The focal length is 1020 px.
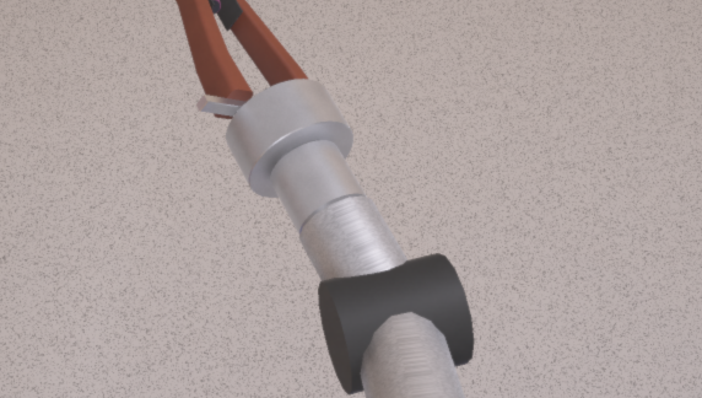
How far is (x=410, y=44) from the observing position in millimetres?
2208

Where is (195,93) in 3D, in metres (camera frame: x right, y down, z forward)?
(-0.320, -0.217, 2.096)

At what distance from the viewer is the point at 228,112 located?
1.945ft

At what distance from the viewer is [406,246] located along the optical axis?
1905mm

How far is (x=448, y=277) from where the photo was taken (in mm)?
538

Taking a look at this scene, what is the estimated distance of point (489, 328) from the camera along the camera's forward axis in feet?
5.946

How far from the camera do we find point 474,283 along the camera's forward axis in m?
1.866

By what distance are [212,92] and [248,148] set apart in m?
0.042

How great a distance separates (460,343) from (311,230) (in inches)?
4.11

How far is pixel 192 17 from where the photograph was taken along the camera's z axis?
63.4 cm

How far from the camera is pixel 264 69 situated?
66.4 cm

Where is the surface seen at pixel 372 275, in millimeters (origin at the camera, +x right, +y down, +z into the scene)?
(11, 41, 541)

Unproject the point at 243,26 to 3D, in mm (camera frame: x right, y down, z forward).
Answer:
(-71, -113, 670)

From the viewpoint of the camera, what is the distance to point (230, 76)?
1.951ft
